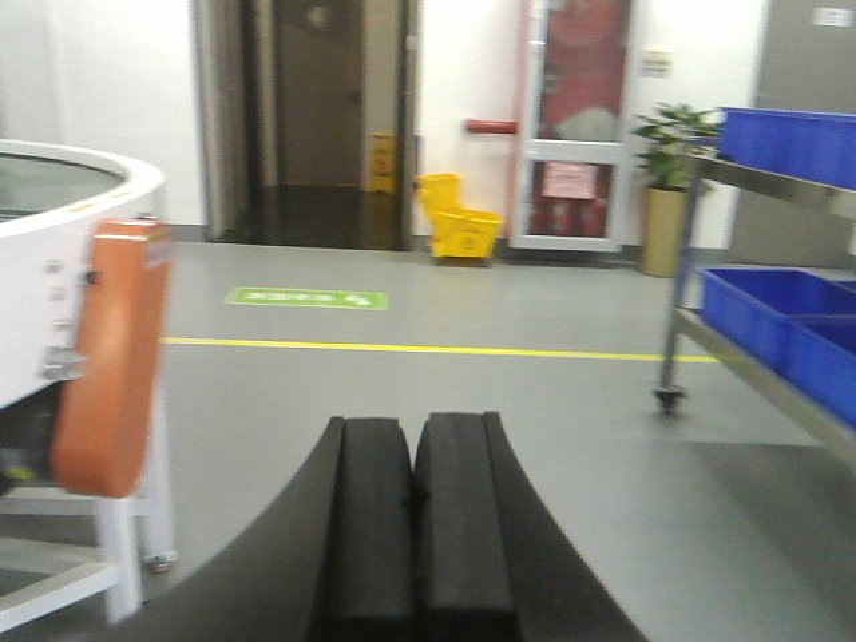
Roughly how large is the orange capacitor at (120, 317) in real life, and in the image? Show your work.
Actual span ≈ 42.2 cm
Edge pixels: (91, 494), (137, 220)
Span in pixels = √((137 - 91)² + (494 - 220)²) = 278 px
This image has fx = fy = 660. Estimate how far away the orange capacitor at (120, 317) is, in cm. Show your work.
Distance from the camera = focal length × actual span / span in pixels = 660 × 42.2 / 278 = 100.2 cm
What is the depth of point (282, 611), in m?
0.07
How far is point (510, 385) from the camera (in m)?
2.46
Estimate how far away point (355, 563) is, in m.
0.09
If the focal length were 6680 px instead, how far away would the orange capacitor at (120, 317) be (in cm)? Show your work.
Distance from the camera = focal length × actual span / span in pixels = 6680 × 42.2 / 278 = 1014.0 cm
